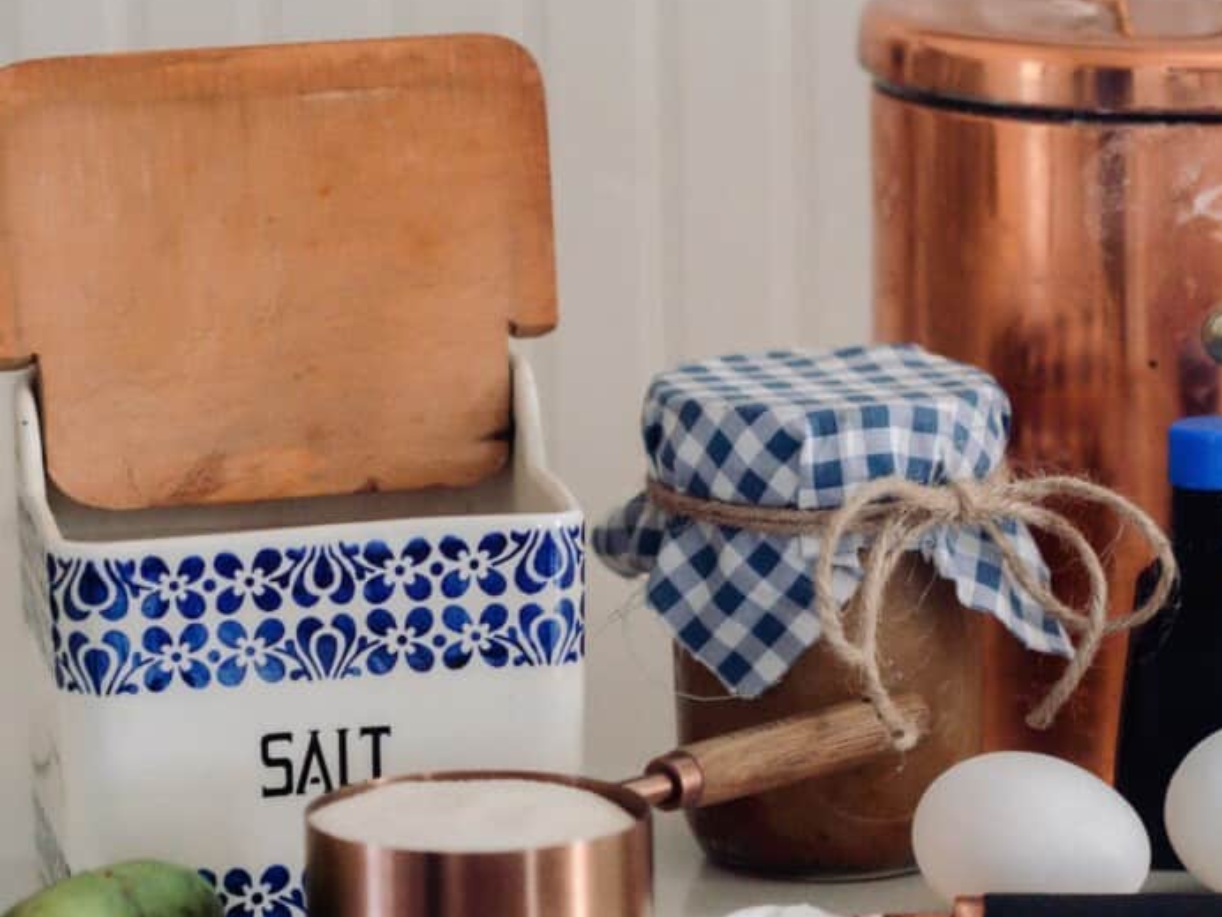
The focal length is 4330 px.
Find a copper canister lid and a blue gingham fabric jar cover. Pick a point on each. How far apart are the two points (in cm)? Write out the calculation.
Copper canister lid: pixel (1182, 39), depth ≈ 111.5 cm
Blue gingham fabric jar cover: pixel (807, 472), depth ≈ 104.7 cm
Difference in the image plane ≈ 14.7 cm
Depth difference = 111.5 − 104.7 = 6.8 cm
Distance = √(difference in the image plane² + depth difference²) = √(14.7² + 6.8²) = 16.2 cm
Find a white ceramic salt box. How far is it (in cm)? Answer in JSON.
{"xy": [288, 661], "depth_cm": 102.3}
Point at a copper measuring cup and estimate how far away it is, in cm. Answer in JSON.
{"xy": [532, 901], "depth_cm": 95.6}
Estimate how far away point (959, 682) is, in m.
1.10
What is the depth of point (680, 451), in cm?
106.3
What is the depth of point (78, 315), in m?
1.05
